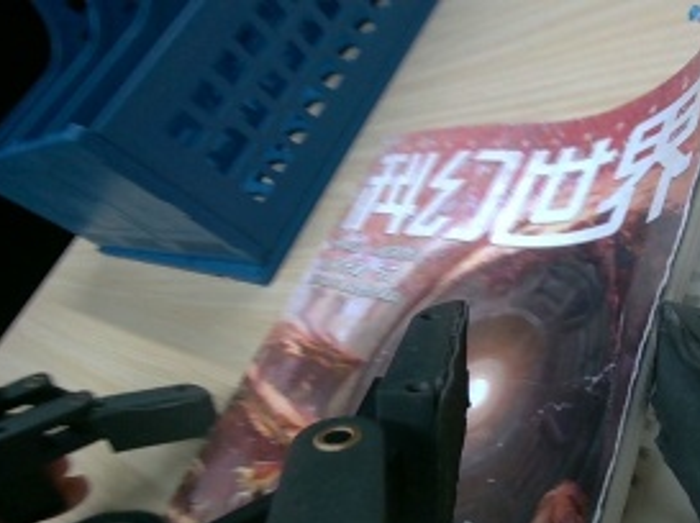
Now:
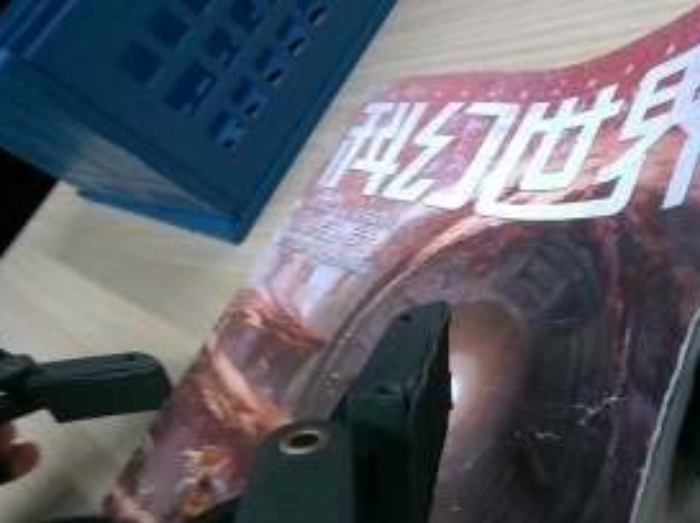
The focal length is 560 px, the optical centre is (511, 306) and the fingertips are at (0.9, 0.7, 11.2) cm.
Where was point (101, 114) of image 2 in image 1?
[154, 175]
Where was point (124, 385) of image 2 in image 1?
[177, 414]
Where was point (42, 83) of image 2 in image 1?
[107, 151]
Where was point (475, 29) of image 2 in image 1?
[475, 88]
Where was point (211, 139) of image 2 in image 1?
[244, 193]
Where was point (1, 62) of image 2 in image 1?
[76, 135]
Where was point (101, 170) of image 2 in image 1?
[135, 225]
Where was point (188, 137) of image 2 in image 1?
[225, 192]
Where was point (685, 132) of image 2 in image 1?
[662, 165]
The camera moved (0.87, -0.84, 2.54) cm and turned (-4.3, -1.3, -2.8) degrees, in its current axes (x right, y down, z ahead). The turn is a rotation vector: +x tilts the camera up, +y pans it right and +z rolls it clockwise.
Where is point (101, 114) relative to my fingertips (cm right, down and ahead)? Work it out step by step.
In image 1: (154, 175)
Lens distortion: small
Without the rotation = (154, 175) rotated by (4.3, 1.3, 2.8) degrees = (172, 115)
Shift in x = 172 - 101 = 71 px
Pixels from centre = 172 - 511 = -339 px
Depth = (focal length · move right - pixels from centre · move ahead) / shift = (560 · 0.87 - (-339) · 2.54) / 71 = (487.2 - (-861.06)) / 71 = 1348.26 / 71 = 19.0 cm
Right of the camera ≈ -14.1 cm
Down from the camera ≈ -6.6 cm
From the fingertips = (right, down, depth) - fingertips = (-14.1, -6.6, 19.0) - (0.9, 0.7, 11.2) = (-15.0, -7.3, 7.8) cm
Between the fingers? no
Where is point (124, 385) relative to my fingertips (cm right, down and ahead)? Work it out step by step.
In image 1: (177, 414)
Lens distortion: small
Without the rotation = (177, 414) rotated by (4.3, 1.3, 2.8) degrees = (194, 354)
Shift in x = 194 - 124 = 70 px
Pixels from centre = 194 - 511 = -317 px
Depth = (focal length · move right - pixels from centre · move ahead) / shift = (560 · 0.87 - (-317) · 2.54) / 70 = (487.2 - (-805.18)) / 70 = 1292.38 / 70 = 18.5 cm
Right of the camera ≈ -13.0 cm
Down from the camera ≈ 2.6 cm
From the fingertips = (right, down, depth) - fingertips = (-13.0, 2.6, 18.5) - (0.9, 0.7, 11.2) = (-13.9, 1.9, 7.3) cm
Between the fingers? no
